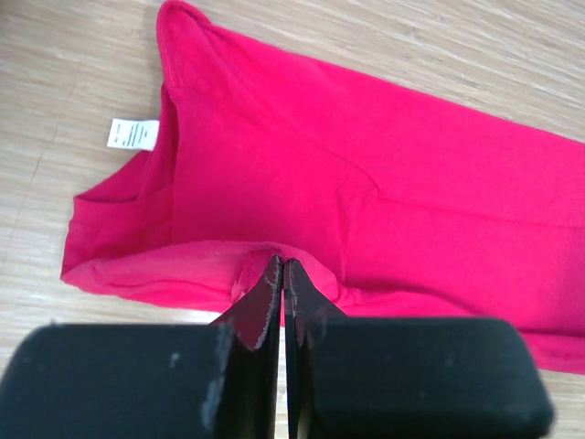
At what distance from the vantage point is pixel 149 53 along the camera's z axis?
308mm

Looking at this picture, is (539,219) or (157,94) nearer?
(157,94)

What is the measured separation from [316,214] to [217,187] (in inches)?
3.81

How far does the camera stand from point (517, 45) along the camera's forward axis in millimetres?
398

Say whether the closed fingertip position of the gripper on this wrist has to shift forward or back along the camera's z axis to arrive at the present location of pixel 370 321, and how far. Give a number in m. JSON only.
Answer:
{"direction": "back", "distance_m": 0.114}

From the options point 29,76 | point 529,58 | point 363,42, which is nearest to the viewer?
point 29,76

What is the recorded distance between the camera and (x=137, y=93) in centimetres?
30.7

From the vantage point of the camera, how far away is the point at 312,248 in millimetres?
345

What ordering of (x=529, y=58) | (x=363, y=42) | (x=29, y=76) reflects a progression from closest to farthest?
(x=29, y=76)
(x=363, y=42)
(x=529, y=58)

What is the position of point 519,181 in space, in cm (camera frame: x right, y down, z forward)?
(25.8, -4.6, 40.5)

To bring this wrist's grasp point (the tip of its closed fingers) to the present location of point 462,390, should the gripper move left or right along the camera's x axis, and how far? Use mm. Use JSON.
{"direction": "right", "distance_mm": 18}

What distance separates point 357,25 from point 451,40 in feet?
0.35

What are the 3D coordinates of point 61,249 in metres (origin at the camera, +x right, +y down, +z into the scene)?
(-0.195, 0.023, 0.300)

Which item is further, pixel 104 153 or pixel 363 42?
pixel 363 42

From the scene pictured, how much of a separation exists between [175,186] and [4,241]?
0.473 ft

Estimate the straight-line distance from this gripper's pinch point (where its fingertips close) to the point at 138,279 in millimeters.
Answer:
195

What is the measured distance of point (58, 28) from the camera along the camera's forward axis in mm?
290

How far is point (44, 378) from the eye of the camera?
0.03m

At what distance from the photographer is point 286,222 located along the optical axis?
1.110ft

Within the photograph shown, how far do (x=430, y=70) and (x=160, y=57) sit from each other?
10.53 inches

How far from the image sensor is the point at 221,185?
32.0cm

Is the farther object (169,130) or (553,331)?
(553,331)

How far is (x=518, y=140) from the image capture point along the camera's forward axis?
0.40 meters

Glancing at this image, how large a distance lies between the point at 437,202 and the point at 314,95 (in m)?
0.17

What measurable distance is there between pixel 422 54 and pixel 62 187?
36.6cm

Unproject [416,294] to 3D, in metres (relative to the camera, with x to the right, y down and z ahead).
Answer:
(0.128, 0.075, 0.371)

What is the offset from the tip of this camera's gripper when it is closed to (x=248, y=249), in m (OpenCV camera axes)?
(-0.033, 0.004, 0.143)
